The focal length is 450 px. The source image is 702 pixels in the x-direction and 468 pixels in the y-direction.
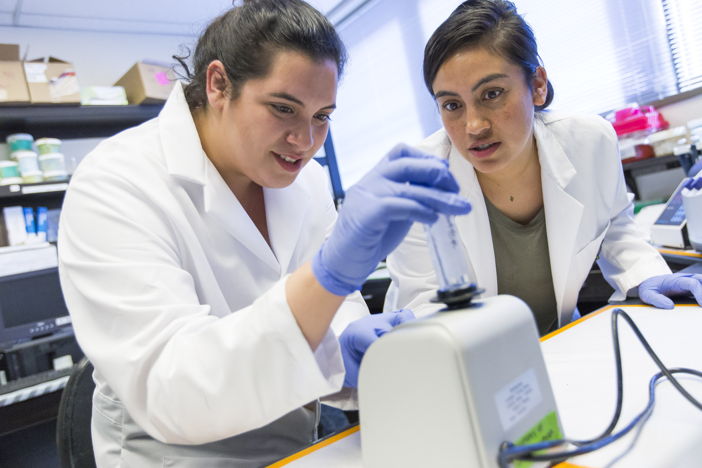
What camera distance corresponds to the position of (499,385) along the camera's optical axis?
455 millimetres

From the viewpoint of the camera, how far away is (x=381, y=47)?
3.65 metres

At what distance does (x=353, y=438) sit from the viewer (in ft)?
2.20

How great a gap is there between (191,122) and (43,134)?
2.32 m

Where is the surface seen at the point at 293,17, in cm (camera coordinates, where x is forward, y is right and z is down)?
(90, -11, -43)

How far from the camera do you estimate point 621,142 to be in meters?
2.09

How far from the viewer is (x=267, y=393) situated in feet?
1.93

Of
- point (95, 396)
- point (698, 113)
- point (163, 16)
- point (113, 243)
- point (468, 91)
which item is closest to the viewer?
point (113, 243)

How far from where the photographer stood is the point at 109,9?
2.87 m

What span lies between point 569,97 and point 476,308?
252 centimetres

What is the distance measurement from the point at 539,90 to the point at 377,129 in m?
2.65

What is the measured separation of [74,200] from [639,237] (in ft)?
4.56

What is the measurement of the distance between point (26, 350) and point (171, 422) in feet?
6.82

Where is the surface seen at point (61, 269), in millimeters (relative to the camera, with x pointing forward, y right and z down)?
(777, -500, 62)

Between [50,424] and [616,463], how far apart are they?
259 cm

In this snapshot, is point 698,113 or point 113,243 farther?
point 698,113

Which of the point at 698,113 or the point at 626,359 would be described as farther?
the point at 698,113

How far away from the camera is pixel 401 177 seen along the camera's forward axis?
0.58 metres

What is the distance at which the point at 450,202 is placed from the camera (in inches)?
21.1

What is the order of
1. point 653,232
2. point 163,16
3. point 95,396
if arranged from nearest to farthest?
point 95,396 → point 653,232 → point 163,16

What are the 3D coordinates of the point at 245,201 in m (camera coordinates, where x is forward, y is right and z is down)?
(1.10, -0.26, -0.08)

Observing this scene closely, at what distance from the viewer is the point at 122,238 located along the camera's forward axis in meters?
0.71

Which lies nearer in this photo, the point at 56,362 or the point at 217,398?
the point at 217,398
